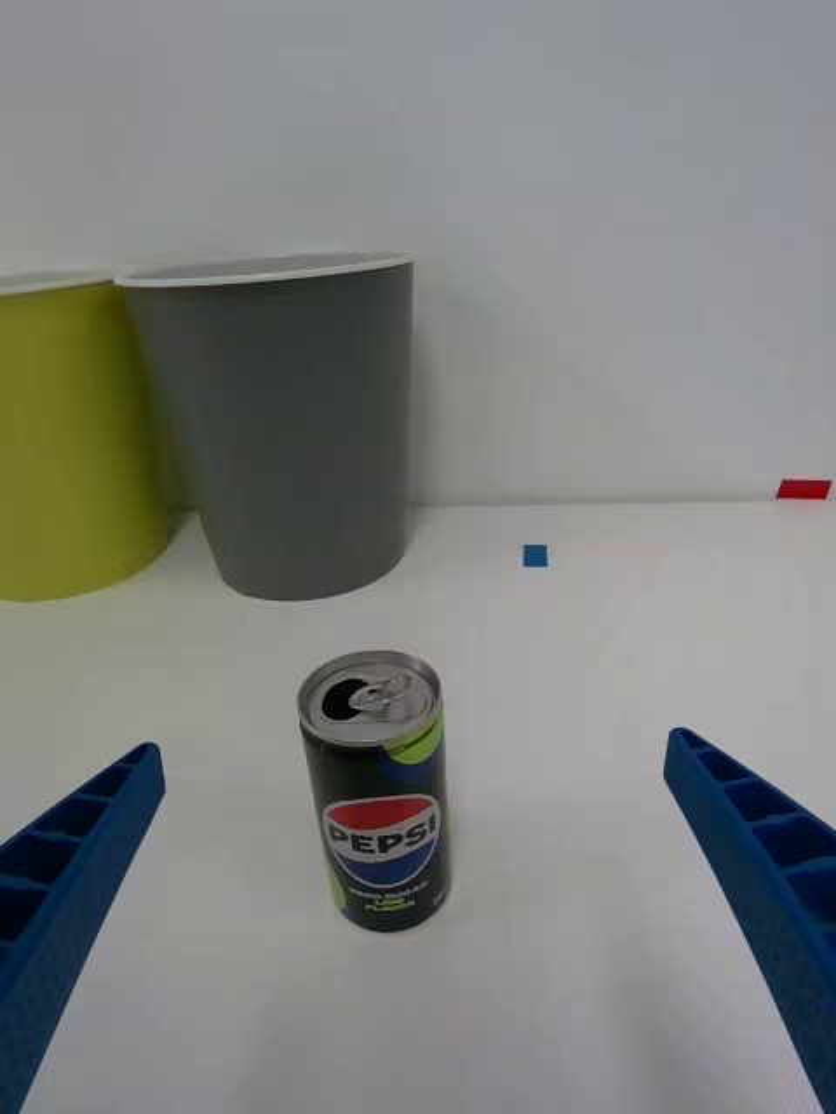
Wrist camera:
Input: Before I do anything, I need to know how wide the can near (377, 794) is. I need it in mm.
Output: 49 millimetres
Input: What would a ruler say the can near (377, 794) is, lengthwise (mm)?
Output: 112 millimetres
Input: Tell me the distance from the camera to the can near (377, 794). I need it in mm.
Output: 236 millimetres
